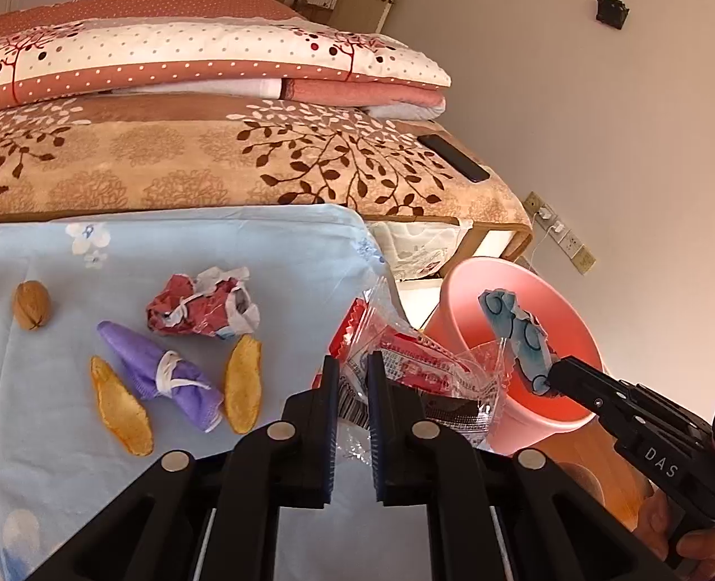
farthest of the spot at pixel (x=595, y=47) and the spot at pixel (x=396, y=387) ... The spot at pixel (x=595, y=47).
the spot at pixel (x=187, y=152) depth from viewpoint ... 37 centimetres.
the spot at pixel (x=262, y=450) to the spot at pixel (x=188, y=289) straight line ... 20 centimetres.
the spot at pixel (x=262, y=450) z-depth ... 7 centimetres.
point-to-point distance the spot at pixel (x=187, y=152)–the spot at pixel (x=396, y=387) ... 40 centimetres.
